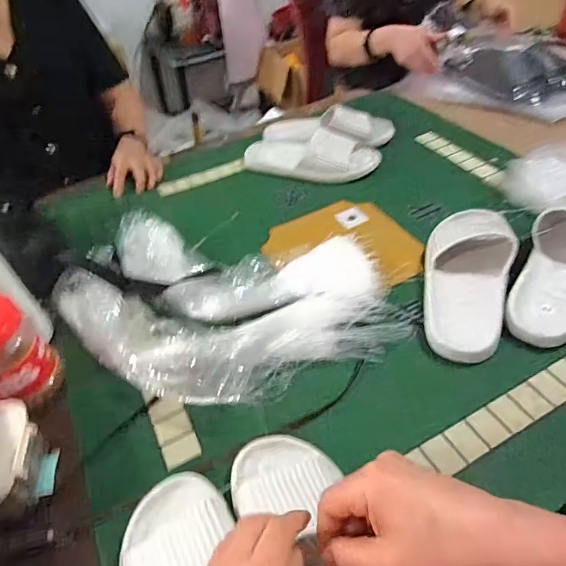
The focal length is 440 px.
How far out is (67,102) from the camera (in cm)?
104.5

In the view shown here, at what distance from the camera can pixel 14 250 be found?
66.3 cm

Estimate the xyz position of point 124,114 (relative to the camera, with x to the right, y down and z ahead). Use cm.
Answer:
(-38.7, -41.2, 107.5)

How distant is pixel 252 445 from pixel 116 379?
8.04 inches

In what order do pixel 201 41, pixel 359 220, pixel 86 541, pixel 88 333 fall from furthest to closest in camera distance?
1. pixel 201 41
2. pixel 359 220
3. pixel 88 333
4. pixel 86 541

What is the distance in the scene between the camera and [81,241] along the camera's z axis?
0.739m

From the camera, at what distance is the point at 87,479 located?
18.59 inches

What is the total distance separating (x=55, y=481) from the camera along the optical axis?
0.476 metres

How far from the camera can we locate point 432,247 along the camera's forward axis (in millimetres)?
653

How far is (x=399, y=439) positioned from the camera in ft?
1.646

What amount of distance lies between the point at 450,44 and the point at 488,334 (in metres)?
0.804

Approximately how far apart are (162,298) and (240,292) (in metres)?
0.114

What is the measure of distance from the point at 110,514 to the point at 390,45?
1.124m

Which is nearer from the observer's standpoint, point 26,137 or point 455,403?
point 455,403

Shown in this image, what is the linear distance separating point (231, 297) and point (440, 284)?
0.285 m

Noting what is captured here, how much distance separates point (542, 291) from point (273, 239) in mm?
391

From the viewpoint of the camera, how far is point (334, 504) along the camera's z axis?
28.5 centimetres

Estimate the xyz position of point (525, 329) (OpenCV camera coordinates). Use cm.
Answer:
(29.5, 5.6, 53.6)

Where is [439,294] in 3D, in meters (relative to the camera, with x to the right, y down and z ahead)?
(0.210, 0.015, 0.592)

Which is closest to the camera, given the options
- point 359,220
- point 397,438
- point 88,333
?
point 397,438

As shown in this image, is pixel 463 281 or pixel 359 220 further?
pixel 359 220

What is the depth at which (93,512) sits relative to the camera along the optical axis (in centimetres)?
45.0
